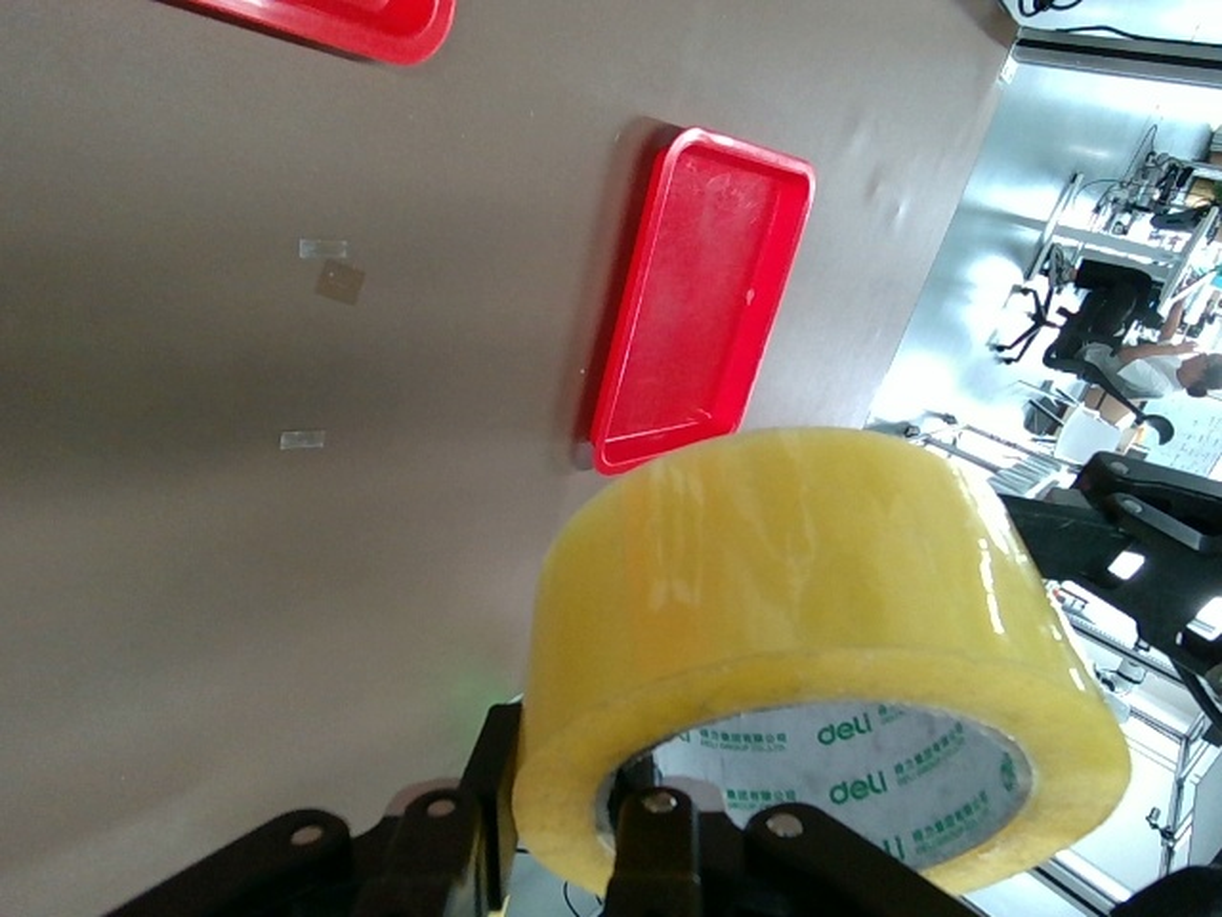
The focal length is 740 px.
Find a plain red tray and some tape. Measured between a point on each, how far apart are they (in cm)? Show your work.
Plain red tray: pixel (728, 201), depth ≈ 74.1 cm
Tape: pixel (808, 616), depth ≈ 10.2 cm
Offset in the image plane ≈ 29.9 cm
Depth offset = 74.1 − 10.2 = 63.9 cm
Distance = √(offset in the image plane² + depth offset²) = √(29.9² + 63.9²) = 70.5 cm
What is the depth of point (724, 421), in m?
0.917
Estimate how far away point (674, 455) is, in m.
0.133
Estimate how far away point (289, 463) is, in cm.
50.9
